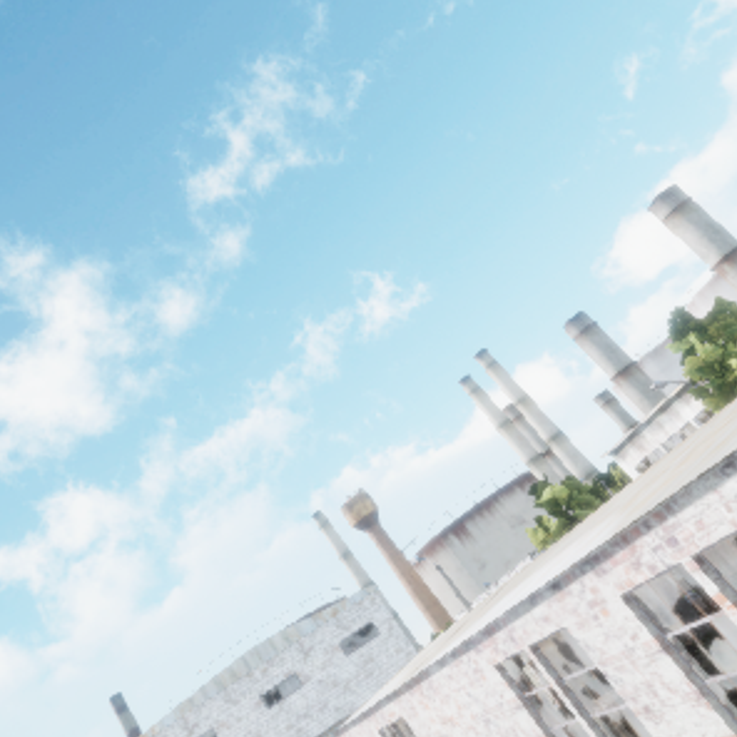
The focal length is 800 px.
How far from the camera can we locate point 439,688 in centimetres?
2089

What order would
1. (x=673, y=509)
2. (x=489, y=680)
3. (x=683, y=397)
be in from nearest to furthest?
(x=673, y=509) < (x=489, y=680) < (x=683, y=397)

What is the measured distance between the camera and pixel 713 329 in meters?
31.4

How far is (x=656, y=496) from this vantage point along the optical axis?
12.0 metres

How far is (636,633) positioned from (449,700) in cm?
921

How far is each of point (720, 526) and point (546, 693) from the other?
95.9 ft

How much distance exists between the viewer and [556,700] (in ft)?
119

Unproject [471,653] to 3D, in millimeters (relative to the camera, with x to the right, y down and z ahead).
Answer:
(2158, 6474, 18257)

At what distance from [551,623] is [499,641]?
7.68 ft

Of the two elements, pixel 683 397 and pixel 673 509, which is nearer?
pixel 673 509

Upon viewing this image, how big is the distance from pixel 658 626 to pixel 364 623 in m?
44.7

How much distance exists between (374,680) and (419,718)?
31.7 m

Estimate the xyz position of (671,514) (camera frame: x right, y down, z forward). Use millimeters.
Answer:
(3829, 1956, 11109)

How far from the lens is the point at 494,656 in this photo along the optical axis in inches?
684

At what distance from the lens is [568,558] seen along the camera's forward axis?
577 inches

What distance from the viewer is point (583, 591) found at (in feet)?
44.5

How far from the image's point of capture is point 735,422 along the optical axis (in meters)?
12.5

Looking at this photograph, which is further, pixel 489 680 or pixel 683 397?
pixel 683 397

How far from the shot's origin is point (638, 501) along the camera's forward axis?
13680 mm

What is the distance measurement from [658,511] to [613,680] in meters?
4.36

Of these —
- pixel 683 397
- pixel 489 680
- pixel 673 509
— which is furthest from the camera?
pixel 683 397

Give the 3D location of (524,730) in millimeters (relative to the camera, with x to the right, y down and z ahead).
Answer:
(3220, 7958, 17824)
